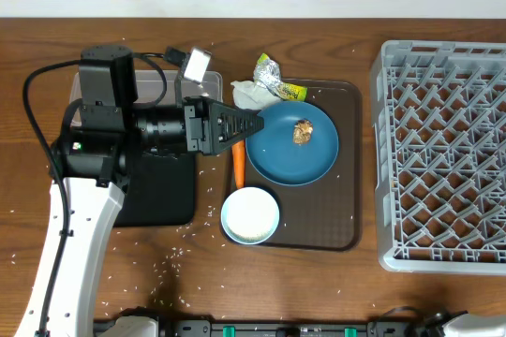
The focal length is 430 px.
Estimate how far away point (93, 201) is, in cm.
43.9
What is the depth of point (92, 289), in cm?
44.0
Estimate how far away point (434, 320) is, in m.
0.713
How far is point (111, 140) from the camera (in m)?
0.466
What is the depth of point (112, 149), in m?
0.460
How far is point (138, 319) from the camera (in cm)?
67.5
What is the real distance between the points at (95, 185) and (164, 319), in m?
0.362
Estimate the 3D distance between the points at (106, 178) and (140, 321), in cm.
31.5
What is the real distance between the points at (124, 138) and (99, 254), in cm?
12.9
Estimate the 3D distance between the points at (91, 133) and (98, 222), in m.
0.104
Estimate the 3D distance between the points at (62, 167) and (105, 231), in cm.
8.2
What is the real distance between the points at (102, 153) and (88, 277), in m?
0.129
